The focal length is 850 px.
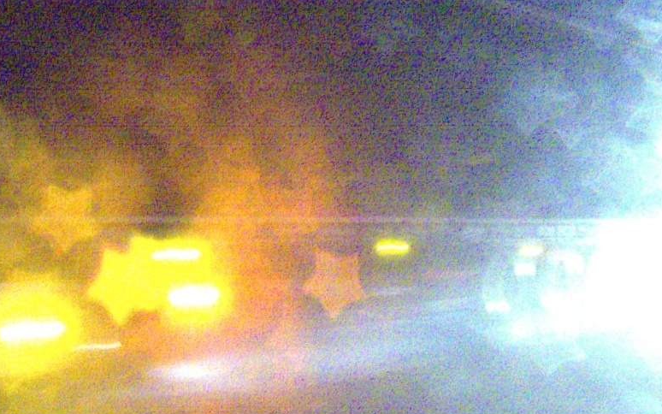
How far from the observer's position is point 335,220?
8456mm

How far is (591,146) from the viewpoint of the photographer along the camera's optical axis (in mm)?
12067

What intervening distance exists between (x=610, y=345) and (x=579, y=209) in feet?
10.6

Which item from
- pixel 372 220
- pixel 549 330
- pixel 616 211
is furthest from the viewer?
pixel 616 211

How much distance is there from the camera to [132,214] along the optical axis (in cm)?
666

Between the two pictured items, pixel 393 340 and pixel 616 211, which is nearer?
pixel 393 340

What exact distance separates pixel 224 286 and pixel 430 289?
9.71 feet

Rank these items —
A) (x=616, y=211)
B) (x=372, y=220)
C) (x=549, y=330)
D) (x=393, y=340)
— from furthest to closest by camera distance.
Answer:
1. (x=616, y=211)
2. (x=549, y=330)
3. (x=393, y=340)
4. (x=372, y=220)

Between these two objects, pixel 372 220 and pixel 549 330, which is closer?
pixel 372 220

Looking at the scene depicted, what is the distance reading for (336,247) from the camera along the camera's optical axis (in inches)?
328

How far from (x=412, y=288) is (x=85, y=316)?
4.15 metres

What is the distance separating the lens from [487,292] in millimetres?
10004

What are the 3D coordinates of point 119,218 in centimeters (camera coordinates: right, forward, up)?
(-167, 658, -9)

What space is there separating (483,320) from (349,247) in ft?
11.2

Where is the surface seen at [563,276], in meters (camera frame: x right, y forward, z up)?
(3.11, 12.05, -0.91)

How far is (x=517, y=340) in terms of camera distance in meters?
9.75

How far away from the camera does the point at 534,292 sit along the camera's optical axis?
11.3 meters

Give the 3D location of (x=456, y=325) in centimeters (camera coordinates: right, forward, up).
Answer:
(150, 1064, -139)

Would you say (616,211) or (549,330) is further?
(616,211)

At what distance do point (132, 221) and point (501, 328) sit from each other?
553 cm

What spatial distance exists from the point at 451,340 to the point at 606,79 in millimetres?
5246

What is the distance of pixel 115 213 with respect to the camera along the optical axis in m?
6.55

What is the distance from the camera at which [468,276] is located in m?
9.85
